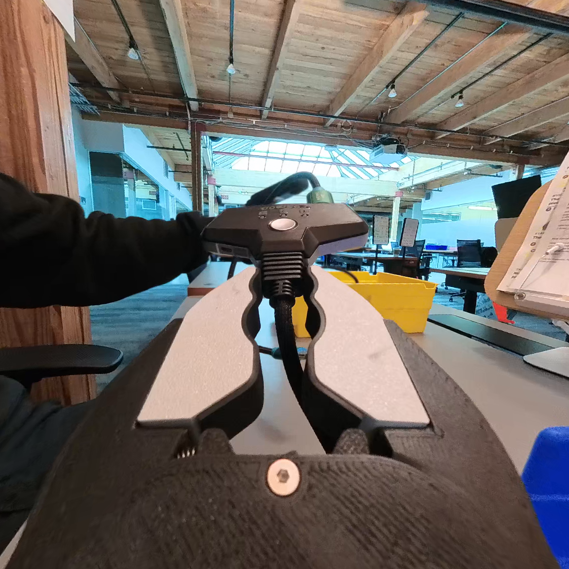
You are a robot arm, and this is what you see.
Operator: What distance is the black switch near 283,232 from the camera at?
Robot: 15.0 cm
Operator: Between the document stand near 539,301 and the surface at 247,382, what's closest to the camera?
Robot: the surface at 247,382
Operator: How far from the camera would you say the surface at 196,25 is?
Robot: 330.9 cm
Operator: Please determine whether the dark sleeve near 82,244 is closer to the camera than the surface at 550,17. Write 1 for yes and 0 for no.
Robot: 1
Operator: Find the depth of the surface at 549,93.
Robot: 449.4 cm
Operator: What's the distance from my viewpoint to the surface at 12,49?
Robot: 62.4 cm
